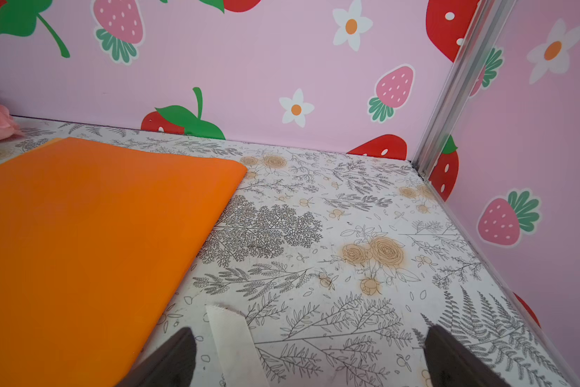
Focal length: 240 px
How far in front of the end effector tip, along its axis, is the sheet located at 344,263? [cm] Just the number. 14.0
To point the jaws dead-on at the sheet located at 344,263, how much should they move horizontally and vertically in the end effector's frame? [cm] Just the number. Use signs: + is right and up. (3.8, -7.9)
